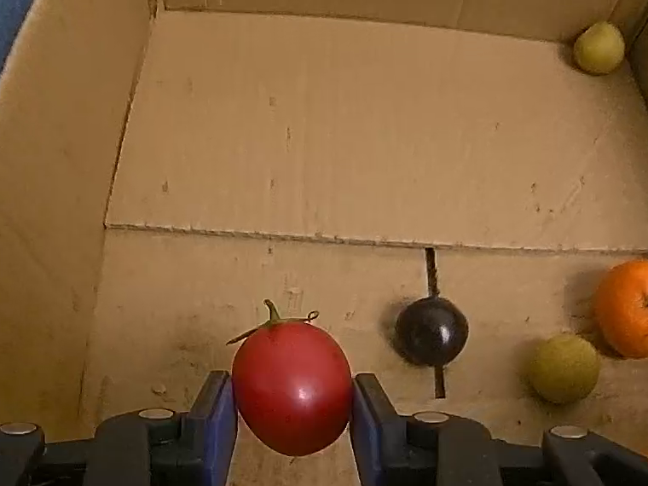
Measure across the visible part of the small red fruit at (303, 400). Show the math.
Actual size: about 3.2 cm
Edges: (253, 329), (332, 441)
Size in the image = sqrt((332 - 253)^2 + (441 - 329)^2) = 137 px
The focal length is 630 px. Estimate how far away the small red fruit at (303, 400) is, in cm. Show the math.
Distance = focal length * actual size / size in the image = 630 * 3.2 / 137 = 14.7 cm
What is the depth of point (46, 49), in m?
0.18
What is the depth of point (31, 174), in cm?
17.9
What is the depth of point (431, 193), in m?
0.27
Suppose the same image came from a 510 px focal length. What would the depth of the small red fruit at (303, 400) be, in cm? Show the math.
Distance = focal length * actual size / size in the image = 510 * 3.2 / 137 = 11.9 cm
